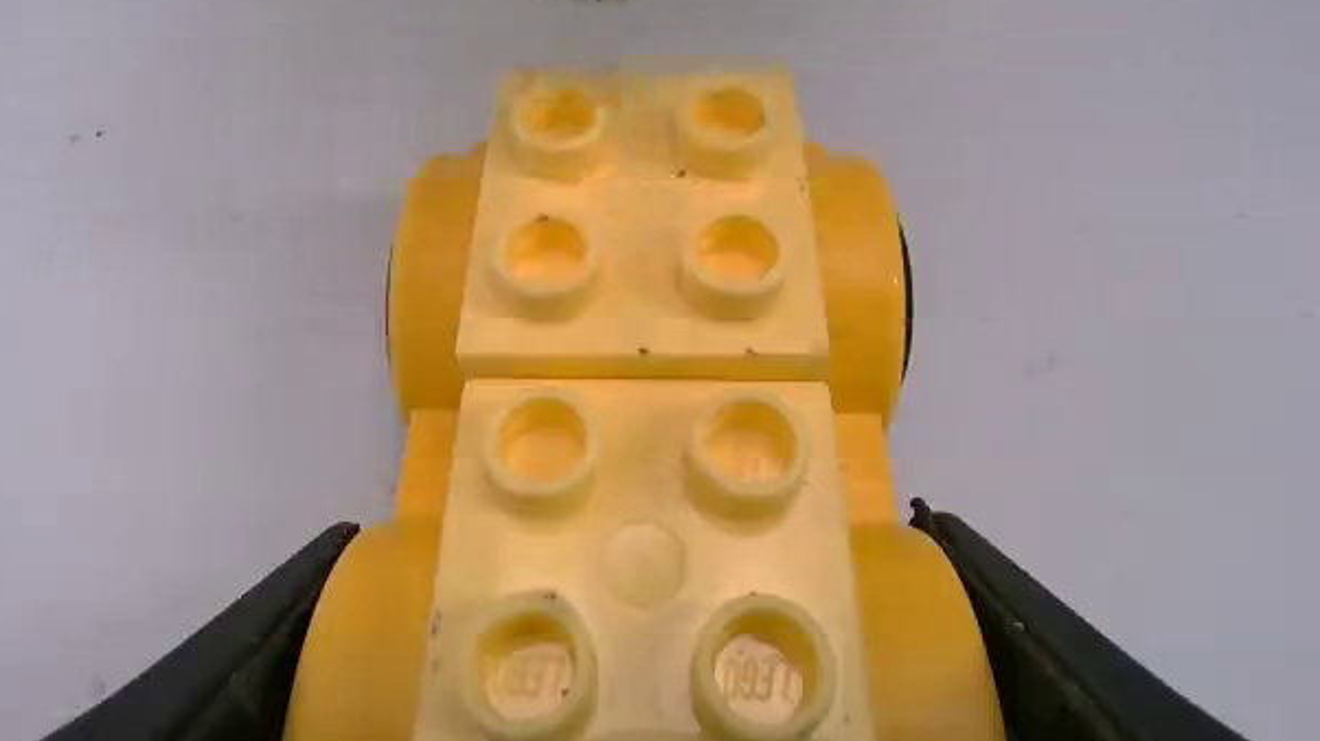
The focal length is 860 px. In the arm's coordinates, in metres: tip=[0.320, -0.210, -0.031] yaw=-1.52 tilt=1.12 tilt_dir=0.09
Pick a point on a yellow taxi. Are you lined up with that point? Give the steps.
Yellow taxi: at (650, 470)
Spot straight below the gripper: (641, 566)
Error right in the image ≈ 0.003 m
Error up in the image ≈ -0.002 m
Image right, in the arm's axes = (cos(yaw), sin(yaw)) = (cos(-1.52), sin(-1.52)) = (0.051, -0.999)
Image up, in the arm's axes = (-sin(yaw), cos(yaw)) = (0.999, 0.051)
Move = error right × image right + error up × image up = 0.003 × (0.051, -0.999) + (-0.002) × (0.999, 0.051) = (-0.002, -0.003) m
Target = tip + move = (0.320, -0.210) + (-0.002, -0.003) = (0.318, -0.213) m
Length of the move = √((-0.002)² + (-0.003)²) = 0.004 m
Lined up (within 0.02 m)? 0.004 < 0.02, so yes
